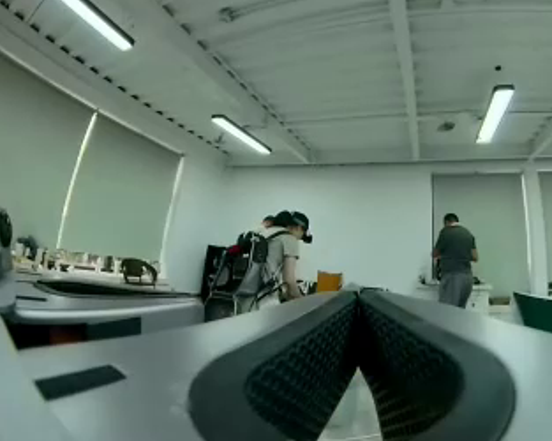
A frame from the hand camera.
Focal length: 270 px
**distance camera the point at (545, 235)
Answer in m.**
2.80 m

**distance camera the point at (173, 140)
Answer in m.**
4.58 m

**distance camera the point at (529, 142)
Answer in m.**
2.64 m

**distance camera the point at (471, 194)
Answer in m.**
3.44 m

